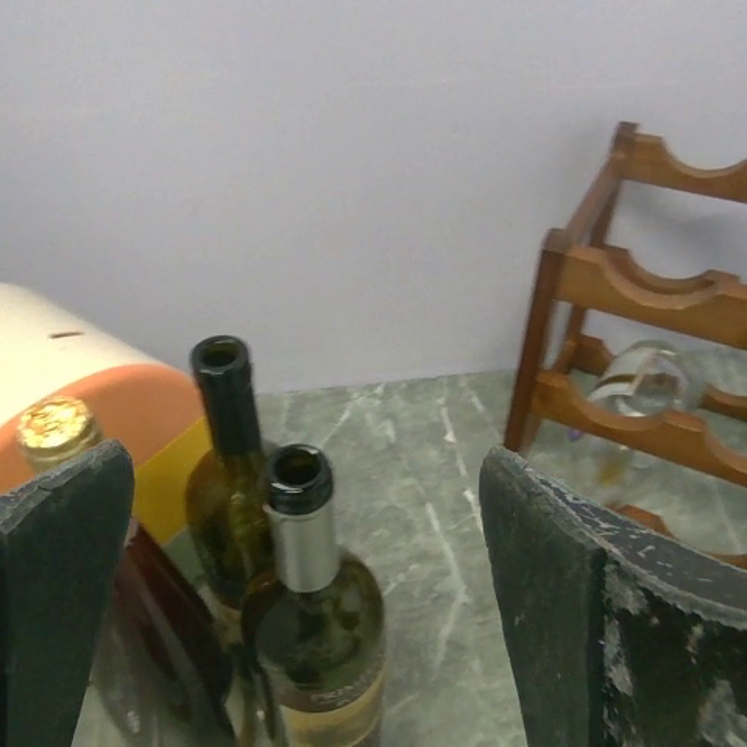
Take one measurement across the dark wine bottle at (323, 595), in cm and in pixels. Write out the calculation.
Real size ≈ 6.6 cm
Edge pixels: (248, 595), (381, 595)
Size in the image = 381 - 248 = 133 px
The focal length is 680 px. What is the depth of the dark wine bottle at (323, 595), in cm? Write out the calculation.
Distance from the camera = focal length × real size / size in the image = 680 × 6.6 / 133 = 33.7 cm
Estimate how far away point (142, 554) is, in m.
0.30
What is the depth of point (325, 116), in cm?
55.7
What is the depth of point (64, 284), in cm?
63.3
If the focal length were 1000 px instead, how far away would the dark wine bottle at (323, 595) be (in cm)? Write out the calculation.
Distance from the camera = focal length × real size / size in the image = 1000 × 6.6 / 133 = 49.6 cm
